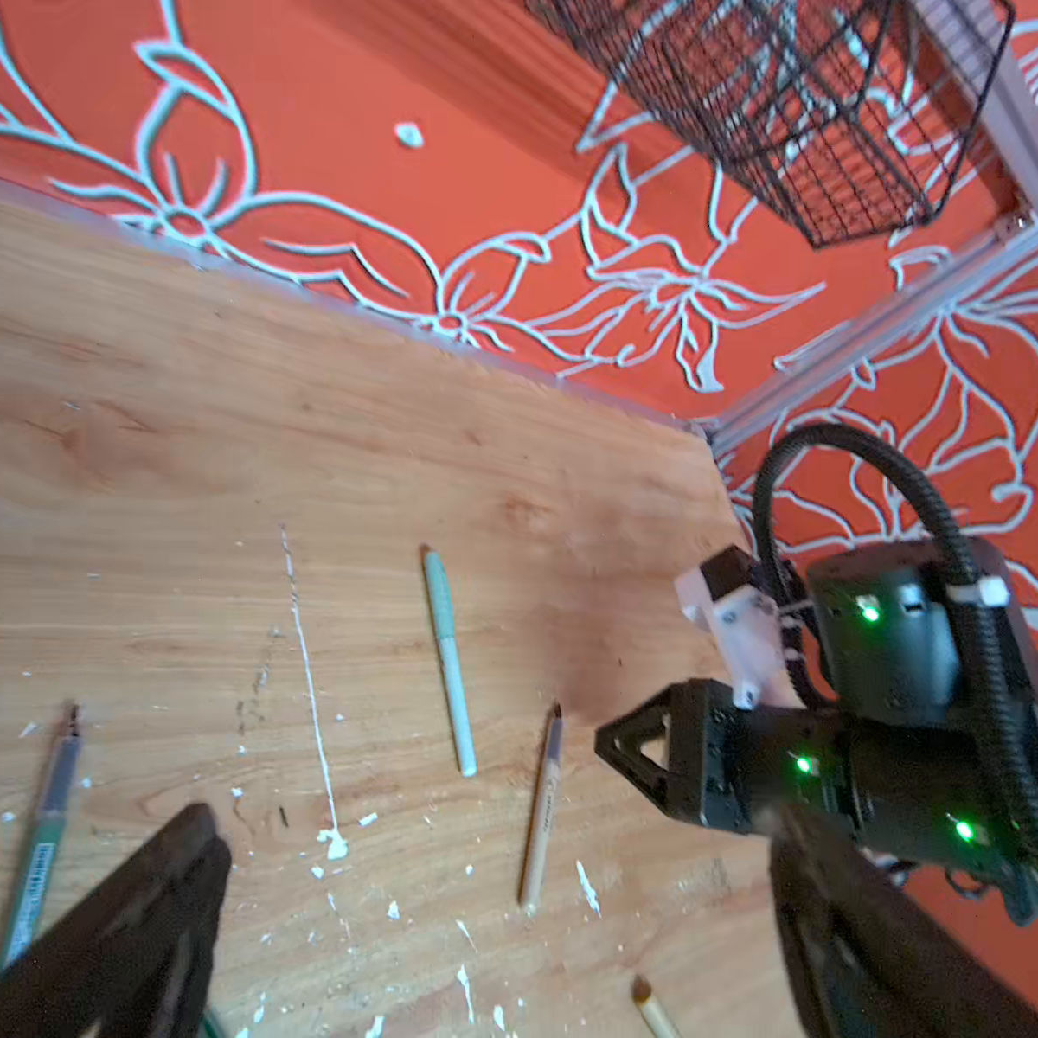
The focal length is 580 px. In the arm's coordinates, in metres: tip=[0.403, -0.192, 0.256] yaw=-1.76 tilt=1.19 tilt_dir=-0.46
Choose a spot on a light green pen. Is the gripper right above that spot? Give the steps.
Light green pen: pixel (62, 765)
Going straight down, the gripper lands at: (168, 920)
Offset right in the picture: about -0.058 m
Offset up in the picture: about 0.050 m
Picture right, in the arm's axes = (cos(yaw), sin(yaw)) = (cos(-1.76), sin(-1.76)) = (-0.188, -0.982)
Picture up, in the arm's axes = (-sin(yaw), cos(yaw)) = (0.982, -0.188)
Move = offset right * picture right + offset up * picture up = -0.058 * (-0.188, -0.982) + 0.050 * (0.982, -0.188) = (0.060, 0.048) m
Target = tip + move = (0.403, -0.192) + (0.060, 0.048) = (0.463, -0.144) m
Distance to move = sqrt(0.060^2 + 0.048^2) = 0.077 m
Lined up (within 0.02 m)? 0.077 >= 0.02, so no
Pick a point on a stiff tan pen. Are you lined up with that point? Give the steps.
Stiff tan pen: pixel (553, 747)
Going straight down, the gripper lands at: (168, 920)
Offset right in the picture: about 0.218 m
Offset up in the picture: about 0.098 m
Picture right, in the arm's axes = (cos(yaw), sin(yaw)) = (cos(-1.76), sin(-1.76)) = (-0.188, -0.982)
Picture up, in the arm's axes = (-sin(yaw), cos(yaw)) = (0.982, -0.188)
Move = offset right * picture right + offset up * picture up = 0.218 * (-0.188, -0.982) + 0.098 * (0.982, -0.188) = (0.055, -0.232) m
Target = tip + move = (0.403, -0.192) + (0.055, -0.232) = (0.458, -0.424) m
Distance to move = sqrt(0.055^2 + (-0.232)^2) = 0.238 m
Lined up (within 0.02 m)? 0.238 >= 0.02, so no
